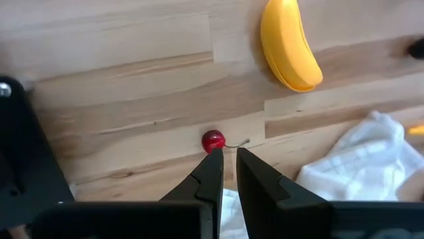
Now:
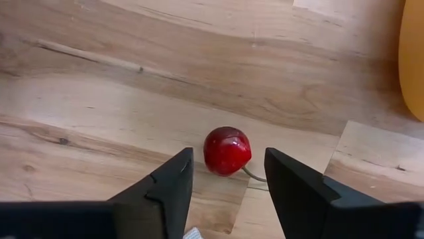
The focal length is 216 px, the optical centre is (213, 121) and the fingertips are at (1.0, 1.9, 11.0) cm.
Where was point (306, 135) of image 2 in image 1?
[247, 116]
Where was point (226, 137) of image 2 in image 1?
[211, 136]
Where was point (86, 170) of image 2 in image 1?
[146, 183]
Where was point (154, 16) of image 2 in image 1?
[146, 97]
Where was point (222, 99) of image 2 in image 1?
[201, 118]
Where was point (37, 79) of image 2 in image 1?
[105, 150]
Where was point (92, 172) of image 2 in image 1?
[149, 182]
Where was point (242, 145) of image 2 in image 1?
[219, 136]
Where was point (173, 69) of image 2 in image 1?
[170, 115]
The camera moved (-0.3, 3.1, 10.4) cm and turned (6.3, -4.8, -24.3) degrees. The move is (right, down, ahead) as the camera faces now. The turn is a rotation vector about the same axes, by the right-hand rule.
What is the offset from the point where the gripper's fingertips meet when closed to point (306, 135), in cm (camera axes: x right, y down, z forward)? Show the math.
Match in image 1: (247, 116)
Lens distortion: small
With the camera's turn undone = (247, 116) rotated by (-6.3, 4.8, 24.3) degrees = (260, 158)
Shift in x = 260 - 306 = -46 px
Pixels from centre = 260 - 213 = 47 px
Depth = (focal length * move right - pixels from centre * move ahead) / shift = (216 * (-0.3) - 47 * 10.4) / (-46) = (-64.8 - 488.8) / (-46) = -553.6 / (-46) = 12.0 cm
Right of the camera = (x - centre x) * depth / focal length = (306 - 213) * 12.0 / 216 = 5.2 cm
Down from the camera = (y - centre y) * depth / focal length = (135 - 121) * 12.0 / 216 = 0.8 cm
Offset = (right, down, depth) - fingertips = (5.2, 0.8, 12.0) - (1.0, 1.9, 11.0) = (4.2, -1.1, 1.0) cm
Between the fingers? maybe
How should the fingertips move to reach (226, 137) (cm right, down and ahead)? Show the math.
Match in image 1: (211, 136)
Lens distortion: small
With the camera's turn undone = (211, 136) rotated by (-6.3, 4.8, 24.3) degrees = (218, 161)
Shift in y = 161 - 137 = 24 px
Pixels from centre = 161 - 121 = 40 px
Depth = (focal length * move down - pixels from centre * move ahead) / shift = (216 * 3.1 - 40 * 10.4) / 24 = (669.6 - 416) / 24 = 253.6 / 24 = 10.6 cm
Right of the camera = (x - centre x) * depth / focal length = (226 - 213) * 10.6 / 216 = 0.6 cm
Down from the camera = (y - centre y) * depth / focal length = (137 - 121) * 10.6 / 216 = 0.8 cm
Offset = (right, down, depth) - fingertips = (0.6, 0.8, 10.6) - (1.0, 1.9, 11.0) = (-0.4, -1.1, -0.4) cm
Between the fingers? maybe
